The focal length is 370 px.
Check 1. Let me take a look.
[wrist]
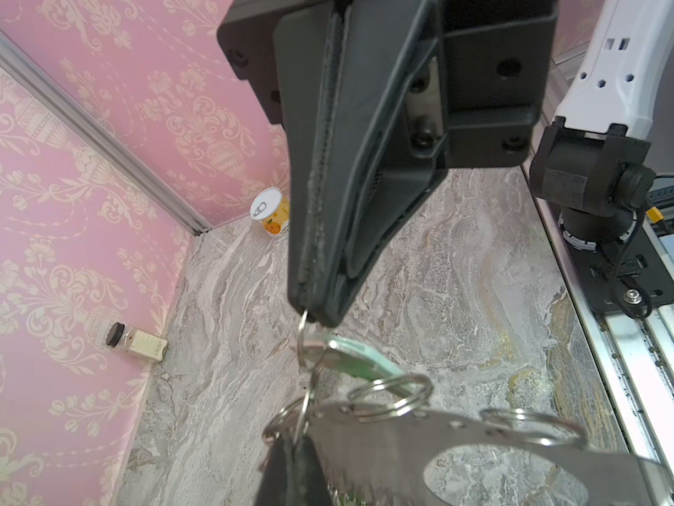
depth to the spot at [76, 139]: 0.70m
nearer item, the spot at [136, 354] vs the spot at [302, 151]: The spot at [302, 151]
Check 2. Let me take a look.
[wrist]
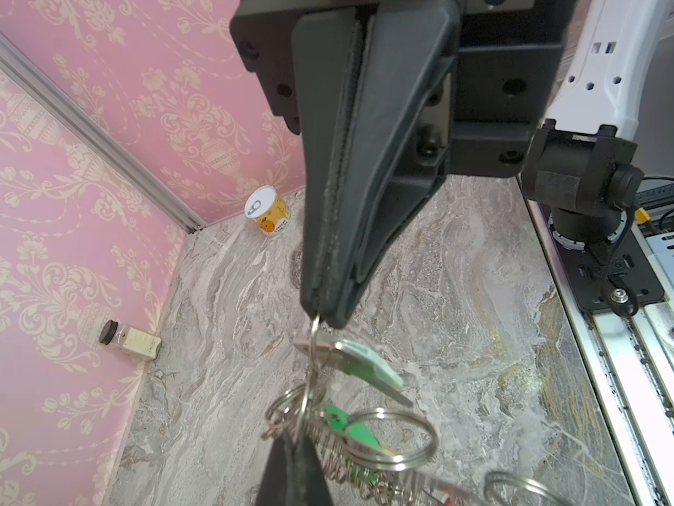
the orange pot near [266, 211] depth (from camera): 0.70m
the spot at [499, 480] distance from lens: 0.38m
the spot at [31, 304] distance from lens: 0.57m
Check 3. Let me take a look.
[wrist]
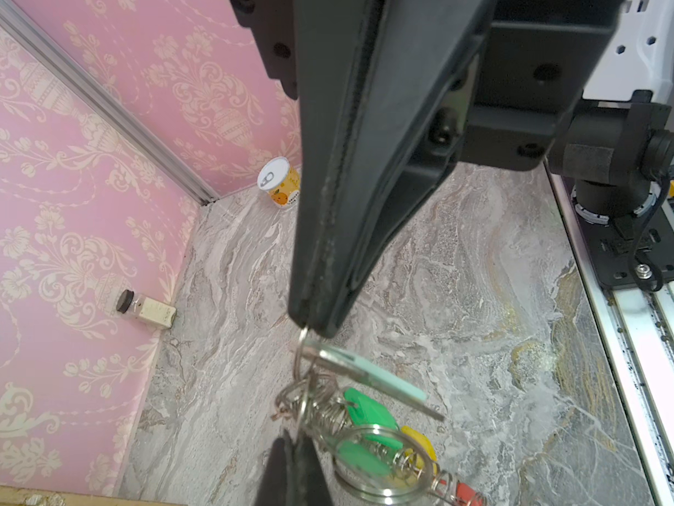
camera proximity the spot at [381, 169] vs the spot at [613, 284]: The spot at [381, 169]
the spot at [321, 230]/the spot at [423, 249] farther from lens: The spot at [423, 249]
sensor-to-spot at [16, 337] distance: 0.53m
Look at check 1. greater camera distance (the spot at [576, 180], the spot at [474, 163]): The spot at [576, 180]
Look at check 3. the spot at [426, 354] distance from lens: 0.47m
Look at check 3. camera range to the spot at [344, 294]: 0.09m
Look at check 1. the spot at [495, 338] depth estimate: 0.46m
